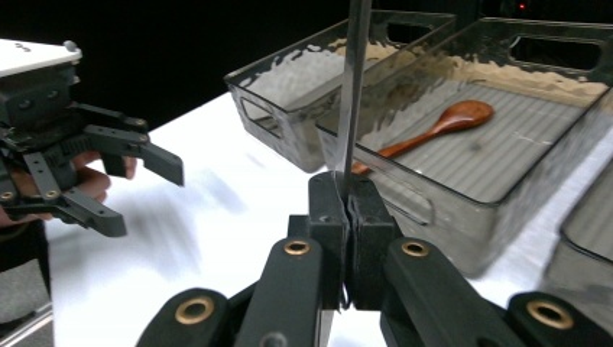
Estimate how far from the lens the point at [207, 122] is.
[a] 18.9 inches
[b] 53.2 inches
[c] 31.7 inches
a
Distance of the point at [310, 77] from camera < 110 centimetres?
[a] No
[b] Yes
b
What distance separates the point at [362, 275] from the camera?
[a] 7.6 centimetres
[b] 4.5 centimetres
a
